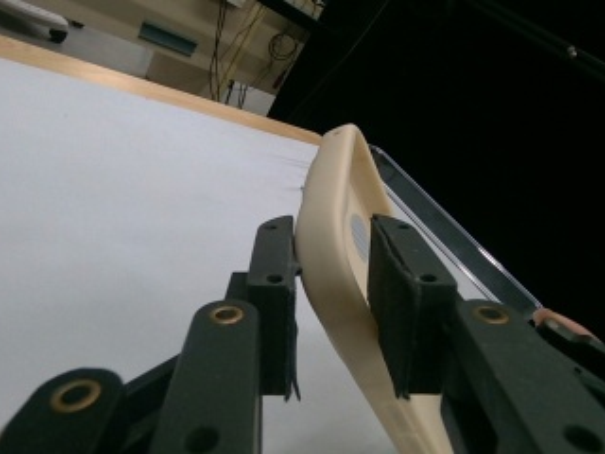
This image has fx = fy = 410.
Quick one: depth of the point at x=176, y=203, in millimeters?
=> 314 millimeters.
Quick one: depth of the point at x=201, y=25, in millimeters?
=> 1450 millimeters.
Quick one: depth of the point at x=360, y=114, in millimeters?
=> 1556 millimeters.
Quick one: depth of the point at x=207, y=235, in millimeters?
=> 306 millimeters.
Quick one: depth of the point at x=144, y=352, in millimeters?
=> 202 millimeters.
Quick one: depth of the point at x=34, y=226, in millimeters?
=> 222 millimeters.
